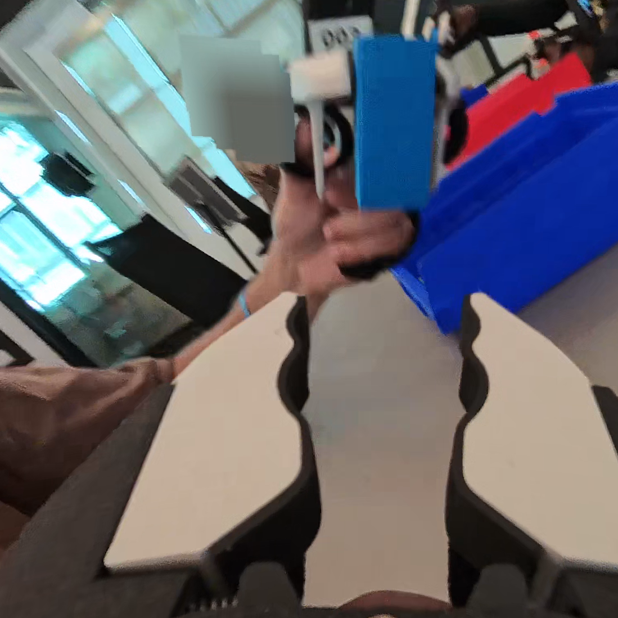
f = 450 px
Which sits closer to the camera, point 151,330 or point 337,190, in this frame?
point 337,190
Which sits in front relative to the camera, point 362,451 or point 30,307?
point 362,451
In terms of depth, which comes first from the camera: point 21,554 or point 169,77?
point 21,554
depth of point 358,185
18.9 cm
